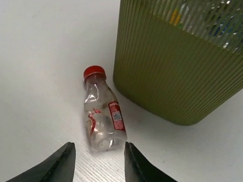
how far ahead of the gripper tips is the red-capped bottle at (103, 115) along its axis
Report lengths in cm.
16.7 cm.
